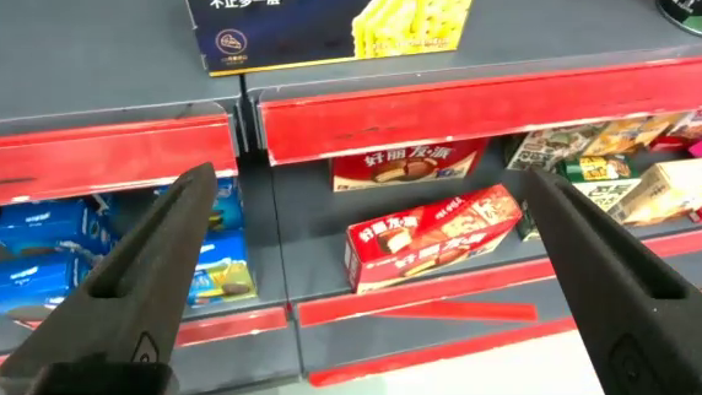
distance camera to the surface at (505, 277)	24.6 in.
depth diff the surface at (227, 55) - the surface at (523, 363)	-31.7 in.
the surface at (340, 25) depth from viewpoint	8.9 in.
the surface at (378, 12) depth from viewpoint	8.8 in.
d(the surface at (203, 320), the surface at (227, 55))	16.9 in.
